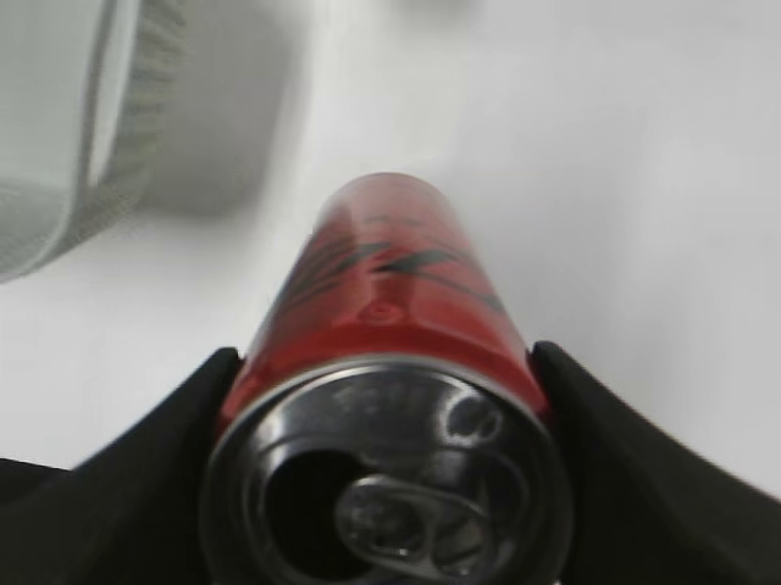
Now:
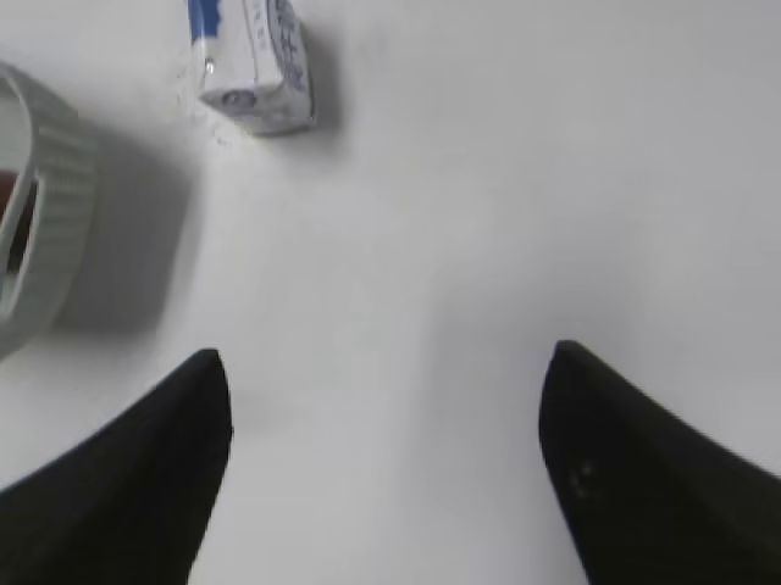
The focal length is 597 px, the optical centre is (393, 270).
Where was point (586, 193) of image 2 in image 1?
[735, 102]
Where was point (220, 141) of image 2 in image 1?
[319, 22]
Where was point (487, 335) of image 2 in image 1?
[606, 260]
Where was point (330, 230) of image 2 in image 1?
[439, 133]
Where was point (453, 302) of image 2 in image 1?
[571, 222]
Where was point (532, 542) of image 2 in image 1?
hidden
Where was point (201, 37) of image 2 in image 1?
out of view
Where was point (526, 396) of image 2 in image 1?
[643, 328]
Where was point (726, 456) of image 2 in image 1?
on the gripper
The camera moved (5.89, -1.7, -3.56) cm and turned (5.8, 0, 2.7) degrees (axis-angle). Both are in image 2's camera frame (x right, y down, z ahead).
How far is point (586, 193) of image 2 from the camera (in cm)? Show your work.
Match in image 1: (735, 102)
Lens distortion: small
With the camera's turn undone = (735, 102) rotated by (-5.8, 0, -2.7) degrees = (720, 150)
Shift in x = 720 - 586 = 134 px
Pixels from centre = 720 - 393 = 327 px
Depth = (focal length * move right - pixels from centre * move ahead) / shift = (597 * 5.89 - 327 * (-3.56)) / 134 = (3516.33 - (-1164.12)) / 134 = 4680.45 / 134 = 34.9 cm
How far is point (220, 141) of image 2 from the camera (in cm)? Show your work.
Match in image 1: (319, 22)
Lens distortion: small
With the camera's turn undone = (319, 22) rotated by (-5.8, 0, -2.7) degrees = (312, 94)
Shift in x = 312 - 220 = 92 px
Pixels from centre = 312 - 393 = -81 px
Depth = (focal length * move right - pixels from centre * move ahead) / shift = (597 * 5.89 - (-81) * (-3.56)) / 92 = (3516.33 - 288.36) / 92 = 3227.97 / 92 = 35.1 cm
